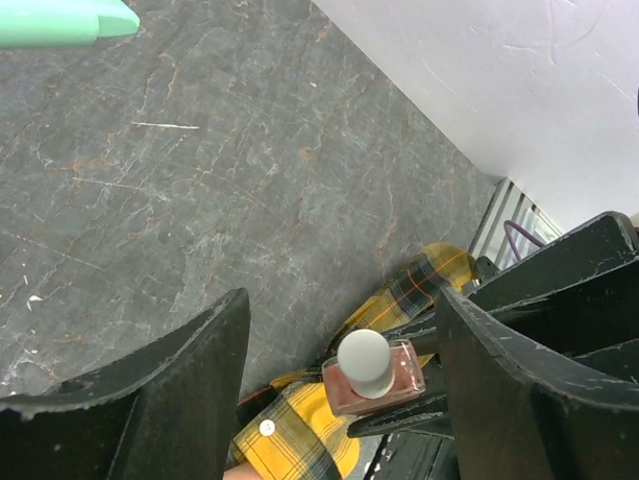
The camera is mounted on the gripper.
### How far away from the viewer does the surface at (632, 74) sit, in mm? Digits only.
591

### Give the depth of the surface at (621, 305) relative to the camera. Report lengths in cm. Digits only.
16.1

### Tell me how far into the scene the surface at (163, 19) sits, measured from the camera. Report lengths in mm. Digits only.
556

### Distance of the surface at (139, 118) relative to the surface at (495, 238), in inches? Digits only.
20.9

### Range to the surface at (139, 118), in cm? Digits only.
48.5

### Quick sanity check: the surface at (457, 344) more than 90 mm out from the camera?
yes

